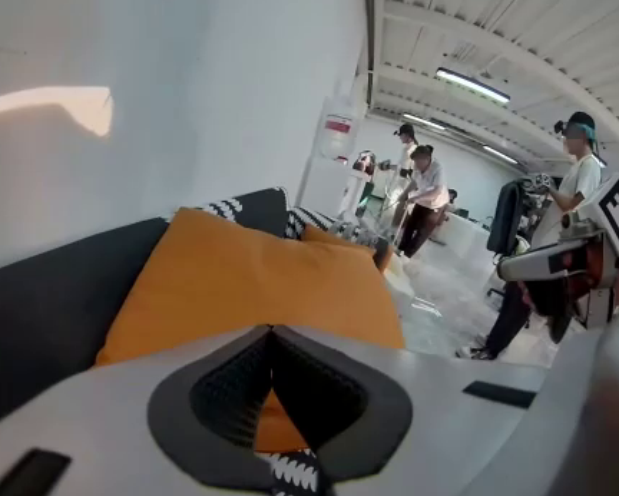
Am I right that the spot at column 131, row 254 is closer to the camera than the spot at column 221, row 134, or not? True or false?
True.
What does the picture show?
A gripper's view of a dark sofa with orange cushions beside a white wall, with several people and robotic equipment in the room behind.
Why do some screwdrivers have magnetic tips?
The magnetism holds steel screws on the tip so they don't fall off.
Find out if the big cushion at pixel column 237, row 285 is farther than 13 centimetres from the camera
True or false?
True.
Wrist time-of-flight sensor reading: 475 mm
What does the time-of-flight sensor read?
475 mm
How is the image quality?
Bright but somewhat soft and blurry.
